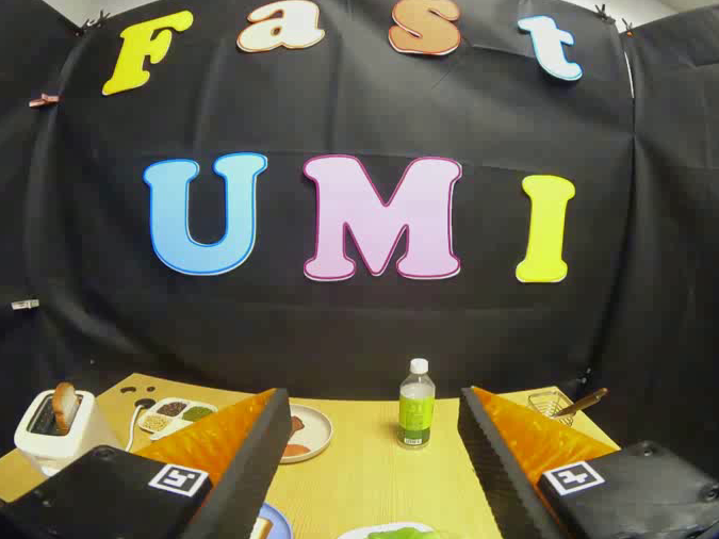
From the lens, the drink bottle near (417, 405) is about fifty-six centimetres away.
Straight-line distance, the small wooden table near (372, 489) to the point at (623, 451): fifty-four centimetres.
The z-distance from the camera to the small wooden table near (372, 489) is forty-seven centimetres.
distance from the drink bottle near (417, 405) to the point at (513, 96) is roughly eighty-seven centimetres
Of the point at (364, 200) and the point at (623, 451), the shallower in depth is the point at (623, 451).
Of the point at (513, 96) and the point at (526, 457), the lower depth value goes to the point at (526, 457).
The z-distance from the camera to the point at (125, 160) is seventy-five centimetres.
